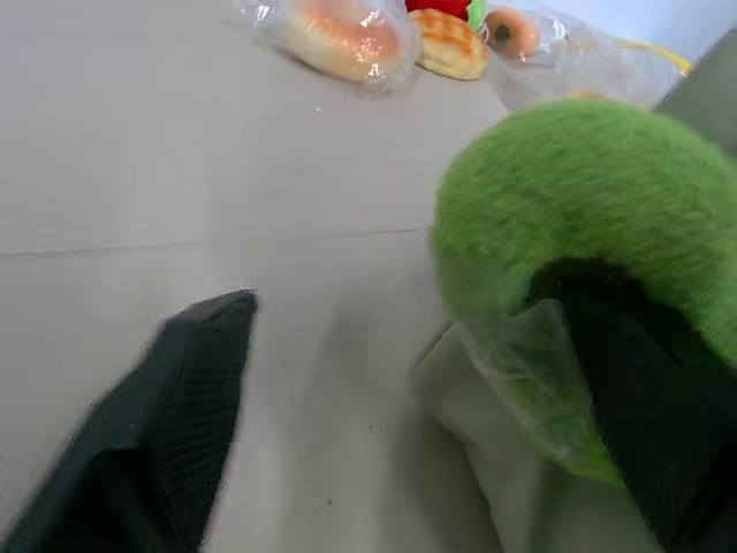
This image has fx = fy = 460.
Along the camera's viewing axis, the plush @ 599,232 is 3.2 inches out.
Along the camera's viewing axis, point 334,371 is 6.7 inches out.
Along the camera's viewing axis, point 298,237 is 8.5 inches out.
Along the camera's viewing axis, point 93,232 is 7.1 inches out.
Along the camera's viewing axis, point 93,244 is 7.0 inches out.
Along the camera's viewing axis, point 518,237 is 3.4 inches out.
